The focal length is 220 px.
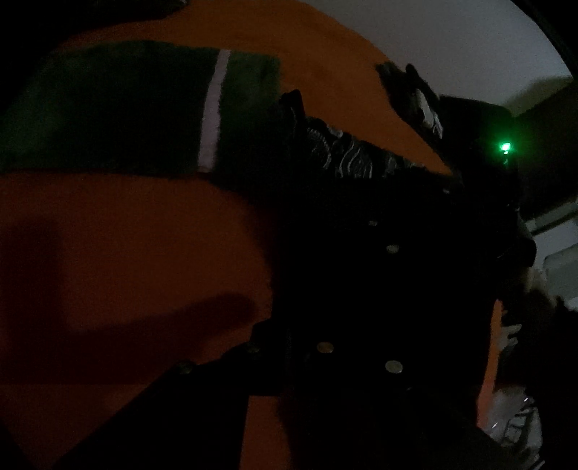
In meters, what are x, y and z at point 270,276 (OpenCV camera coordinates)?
(-0.011, 0.022, 0.154)

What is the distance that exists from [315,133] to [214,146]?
9.5 cm

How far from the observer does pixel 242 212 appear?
15.0cm

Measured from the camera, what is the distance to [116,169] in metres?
0.111

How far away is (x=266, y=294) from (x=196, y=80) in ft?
0.627

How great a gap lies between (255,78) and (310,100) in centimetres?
7.1

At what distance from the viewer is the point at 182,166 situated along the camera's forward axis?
0.432 ft

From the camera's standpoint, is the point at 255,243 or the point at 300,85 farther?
the point at 300,85

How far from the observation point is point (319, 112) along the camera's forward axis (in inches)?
8.56

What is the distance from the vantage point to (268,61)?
0.196 metres

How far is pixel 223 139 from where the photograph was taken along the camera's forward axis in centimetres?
14.7

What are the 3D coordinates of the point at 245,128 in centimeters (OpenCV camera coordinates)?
(-3.3, -9.1, 15.8)

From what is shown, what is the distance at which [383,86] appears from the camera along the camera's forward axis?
1.210 ft

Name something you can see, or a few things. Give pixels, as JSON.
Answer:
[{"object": "green light", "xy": [506, 146]}]

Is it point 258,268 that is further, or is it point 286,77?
point 286,77

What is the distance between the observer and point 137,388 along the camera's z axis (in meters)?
0.095
